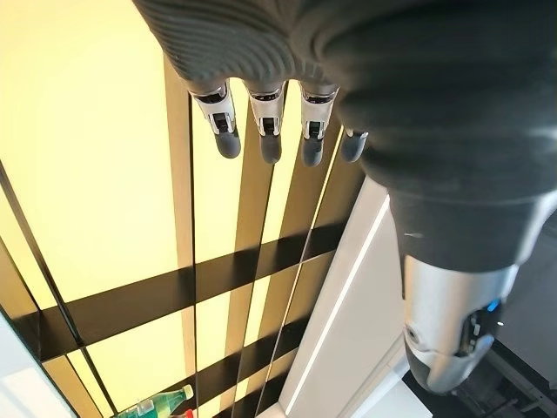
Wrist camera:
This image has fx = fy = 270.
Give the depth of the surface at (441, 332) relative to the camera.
approximately 8.1 cm
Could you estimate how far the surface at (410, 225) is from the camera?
approximately 7.1 cm
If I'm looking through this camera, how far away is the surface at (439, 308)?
approximately 7.8 cm
